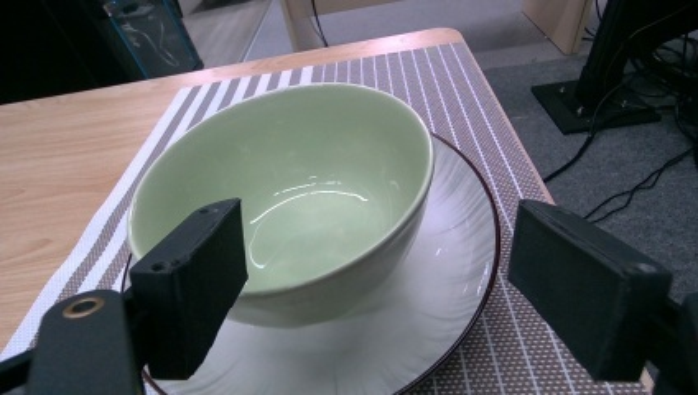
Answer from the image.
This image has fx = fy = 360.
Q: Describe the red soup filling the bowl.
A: There's no soup; the bowl is empty.
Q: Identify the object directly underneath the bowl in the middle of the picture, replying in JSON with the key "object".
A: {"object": "plate"}
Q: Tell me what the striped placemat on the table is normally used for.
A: It is normally used to protect the table surface under dishes.
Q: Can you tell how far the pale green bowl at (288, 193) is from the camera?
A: Roughly 20.2cm
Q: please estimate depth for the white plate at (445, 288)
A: Roughly 16.1cm
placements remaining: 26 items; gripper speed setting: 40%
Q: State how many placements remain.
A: There are 26 items left to place.
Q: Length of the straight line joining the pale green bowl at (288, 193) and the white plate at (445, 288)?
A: Roughly 9.7cm
